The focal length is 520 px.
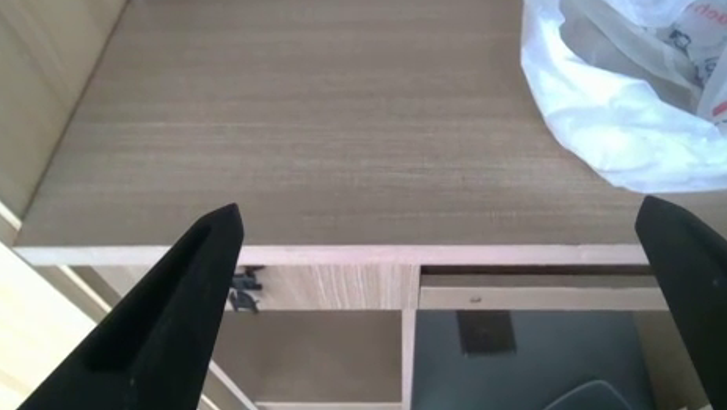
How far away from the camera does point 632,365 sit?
40.35 inches

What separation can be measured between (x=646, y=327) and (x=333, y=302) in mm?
828

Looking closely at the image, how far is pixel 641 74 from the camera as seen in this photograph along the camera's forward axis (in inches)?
19.15

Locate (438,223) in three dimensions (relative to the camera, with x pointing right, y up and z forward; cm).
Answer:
(6.0, -1.6, 39.9)

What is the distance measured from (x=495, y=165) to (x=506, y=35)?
0.184m

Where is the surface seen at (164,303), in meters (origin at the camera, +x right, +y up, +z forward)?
(-0.037, -0.019, 0.096)

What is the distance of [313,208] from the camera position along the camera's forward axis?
41.4 centimetres

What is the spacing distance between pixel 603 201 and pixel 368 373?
2.130 feet

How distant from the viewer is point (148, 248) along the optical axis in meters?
0.402

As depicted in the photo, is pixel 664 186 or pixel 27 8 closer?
pixel 664 186

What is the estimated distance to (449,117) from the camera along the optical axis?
1.546 feet

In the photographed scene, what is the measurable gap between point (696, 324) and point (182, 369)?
10.3 cm

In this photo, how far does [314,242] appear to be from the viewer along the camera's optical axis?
0.394m

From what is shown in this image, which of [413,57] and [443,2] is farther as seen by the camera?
[443,2]

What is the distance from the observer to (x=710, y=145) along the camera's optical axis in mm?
349

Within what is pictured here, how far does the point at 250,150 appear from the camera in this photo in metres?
0.455

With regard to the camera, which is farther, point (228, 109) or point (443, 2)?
point (443, 2)

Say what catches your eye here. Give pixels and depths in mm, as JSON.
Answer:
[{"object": "bag", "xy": [658, 43], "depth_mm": 514}]
